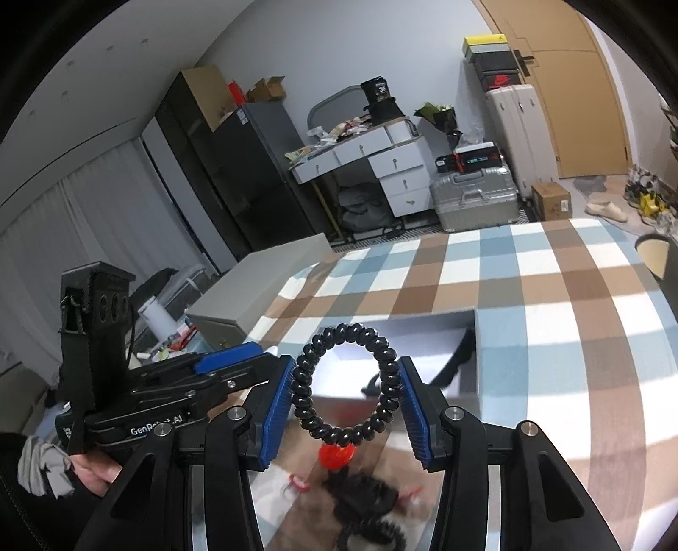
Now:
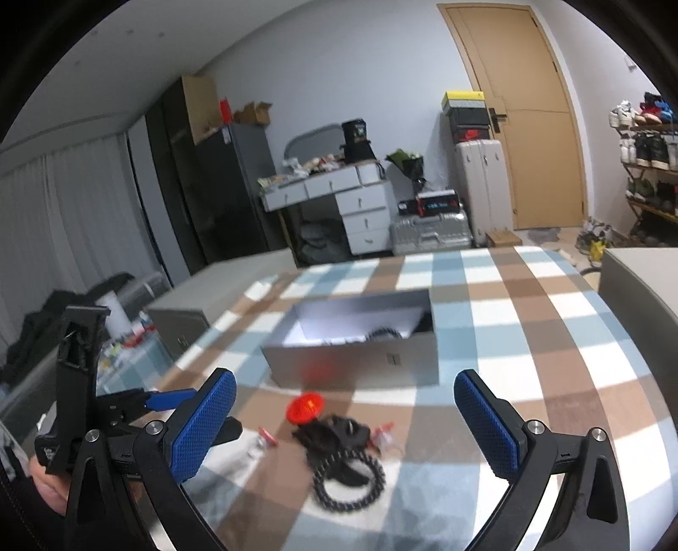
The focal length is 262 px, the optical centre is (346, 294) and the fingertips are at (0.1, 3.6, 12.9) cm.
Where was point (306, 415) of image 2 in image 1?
[337, 462]
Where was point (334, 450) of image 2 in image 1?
[361, 508]
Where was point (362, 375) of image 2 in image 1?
[396, 421]
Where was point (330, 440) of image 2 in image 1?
[358, 496]
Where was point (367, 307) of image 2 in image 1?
[404, 328]
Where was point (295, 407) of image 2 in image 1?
[327, 449]
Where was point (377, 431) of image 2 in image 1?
[405, 495]
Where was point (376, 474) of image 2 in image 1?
[398, 539]
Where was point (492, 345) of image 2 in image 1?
[546, 375]
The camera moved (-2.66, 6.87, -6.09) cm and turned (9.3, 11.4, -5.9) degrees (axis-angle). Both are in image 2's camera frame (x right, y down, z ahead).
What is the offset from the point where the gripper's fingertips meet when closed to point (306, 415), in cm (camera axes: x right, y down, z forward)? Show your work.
In image 1: (337, 462)
Lens distortion: too large to triangulate
Estimated depth ~ 24.0 cm
Right of the camera ~ -4.0 cm
Down from the camera ~ 12.1 cm
Offset = (right, down, depth) - fingertips = (-4.0, 12.1, 24.0) - (0.1, 3.6, 12.9) = (-4.1, 8.5, 11.1) cm
Between the fingers? no
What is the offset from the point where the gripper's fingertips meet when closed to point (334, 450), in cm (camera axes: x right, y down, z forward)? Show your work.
In image 1: (361, 508)
Lens distortion: too large to triangulate
Estimated depth ~ 16.7 cm
Right of the camera ~ -0.9 cm
Down from the camera ~ 11.4 cm
Offset = (right, down, depth) - fingertips = (-0.9, 11.4, 16.7) - (0.1, 3.6, 12.9) = (-1.0, 7.8, 3.8) cm
Between the fingers? no
